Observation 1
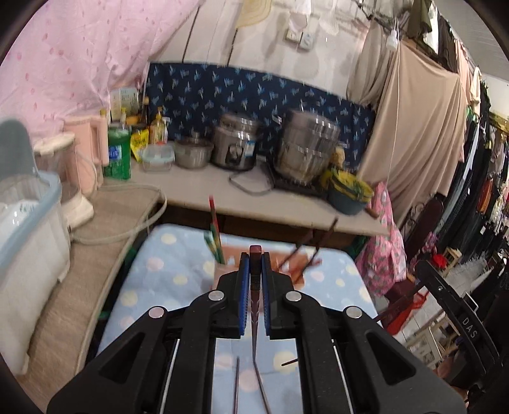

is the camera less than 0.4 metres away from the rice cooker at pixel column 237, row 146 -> No.
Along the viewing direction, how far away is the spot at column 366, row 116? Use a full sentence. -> In camera coordinates, the spot at column 366, row 116 has a depth of 1.024 metres.
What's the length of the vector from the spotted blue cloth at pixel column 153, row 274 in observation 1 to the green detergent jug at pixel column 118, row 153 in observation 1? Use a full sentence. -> Going straight from the spotted blue cloth at pixel column 153, row 274 in observation 1 to the green detergent jug at pixel column 118, row 153 in observation 1 covers 0.443 metres.
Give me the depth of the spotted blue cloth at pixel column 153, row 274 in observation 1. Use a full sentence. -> The range from the camera to the spotted blue cloth at pixel column 153, row 274 in observation 1 is 0.406 metres.
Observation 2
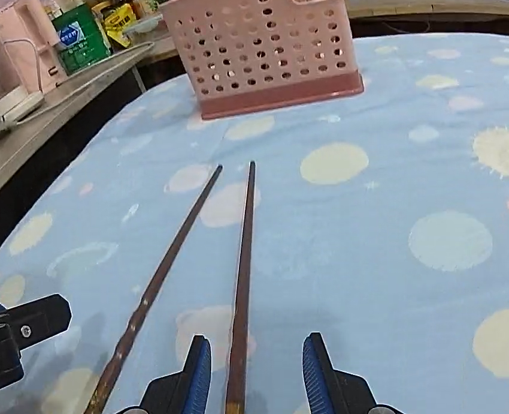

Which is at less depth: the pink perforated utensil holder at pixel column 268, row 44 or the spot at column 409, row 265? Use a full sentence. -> Of the two, the pink perforated utensil holder at pixel column 268, row 44 and the spot at column 409, row 265, the one nearest the camera is the spot at column 409, row 265.
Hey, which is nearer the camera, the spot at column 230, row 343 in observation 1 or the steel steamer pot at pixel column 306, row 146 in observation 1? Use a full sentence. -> From the camera's viewpoint, the closer of the spot at column 230, row 343 in observation 1 and the steel steamer pot at pixel column 306, row 146 in observation 1 is the spot at column 230, row 343 in observation 1.
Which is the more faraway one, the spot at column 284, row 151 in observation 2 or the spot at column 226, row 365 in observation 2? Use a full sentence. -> Of the two, the spot at column 284, row 151 in observation 2 and the spot at column 226, row 365 in observation 2, the farther is the spot at column 284, row 151 in observation 2.
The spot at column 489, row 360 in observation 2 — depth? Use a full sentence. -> The spot at column 489, row 360 in observation 2 appears at a camera distance of 0.126 metres.
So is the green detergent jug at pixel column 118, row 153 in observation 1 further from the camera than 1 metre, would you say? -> No.
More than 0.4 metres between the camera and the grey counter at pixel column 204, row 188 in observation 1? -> Yes.
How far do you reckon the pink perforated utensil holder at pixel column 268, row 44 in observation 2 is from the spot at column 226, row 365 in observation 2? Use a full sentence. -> Between the pink perforated utensil holder at pixel column 268, row 44 in observation 2 and the spot at column 226, row 365 in observation 2, the distance is 0.300 metres.
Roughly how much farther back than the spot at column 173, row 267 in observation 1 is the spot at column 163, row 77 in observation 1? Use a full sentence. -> Taking the spot at column 173, row 267 in observation 1 as the reference, the spot at column 163, row 77 in observation 1 is farther away by 0.418 metres.
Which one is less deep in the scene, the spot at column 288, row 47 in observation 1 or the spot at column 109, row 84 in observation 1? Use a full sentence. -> Between the spot at column 288, row 47 in observation 1 and the spot at column 109, row 84 in observation 1, the one closer to the camera is the spot at column 109, row 84 in observation 1.
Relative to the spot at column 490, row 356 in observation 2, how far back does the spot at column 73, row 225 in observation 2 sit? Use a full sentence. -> With the spot at column 490, row 356 in observation 2 set to zero depth, the spot at column 73, row 225 in observation 2 sits at 0.200 metres.
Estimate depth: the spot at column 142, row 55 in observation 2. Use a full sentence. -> The distance between the camera and the spot at column 142, row 55 in observation 2 comes out to 0.669 metres.
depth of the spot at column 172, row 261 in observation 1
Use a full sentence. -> The picture puts the spot at column 172, row 261 in observation 1 at a depth of 0.460 metres.
